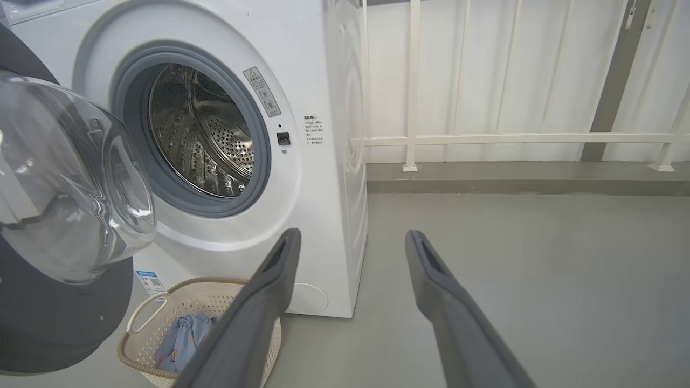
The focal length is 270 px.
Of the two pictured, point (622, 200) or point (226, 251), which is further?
point (622, 200)

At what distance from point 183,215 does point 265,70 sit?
0.375m

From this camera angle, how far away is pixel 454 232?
954 mm

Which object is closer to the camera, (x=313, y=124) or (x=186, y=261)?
(x=313, y=124)

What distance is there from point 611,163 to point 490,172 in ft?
1.894

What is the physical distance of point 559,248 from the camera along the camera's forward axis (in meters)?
0.822

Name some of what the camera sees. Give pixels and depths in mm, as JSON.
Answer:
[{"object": "white railing", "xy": [517, 138], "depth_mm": 1176}, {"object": "basket", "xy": [151, 323], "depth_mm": 548}]

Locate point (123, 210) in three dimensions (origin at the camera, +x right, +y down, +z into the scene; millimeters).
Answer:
(-308, 26, 369)

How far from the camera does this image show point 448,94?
3.937ft

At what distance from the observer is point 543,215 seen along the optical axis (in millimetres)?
1003

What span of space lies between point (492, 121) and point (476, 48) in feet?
1.059

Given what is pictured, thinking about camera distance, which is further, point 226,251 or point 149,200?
point 226,251

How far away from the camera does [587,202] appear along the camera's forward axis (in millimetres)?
1060

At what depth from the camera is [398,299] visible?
0.697 meters

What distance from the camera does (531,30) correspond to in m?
1.032

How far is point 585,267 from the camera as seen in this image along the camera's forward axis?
73.8cm

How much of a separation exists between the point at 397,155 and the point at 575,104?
2.647ft

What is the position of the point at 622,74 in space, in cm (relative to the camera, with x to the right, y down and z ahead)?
(117.3, -49.6, 105.0)
